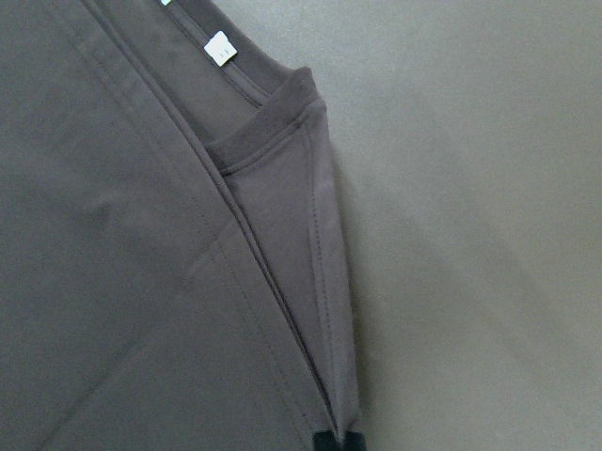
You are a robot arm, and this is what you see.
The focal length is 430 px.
Q: Does pixel x=123, y=403 appear deeper in the image than pixel x=368, y=240? Reply YES or NO.
A: YES
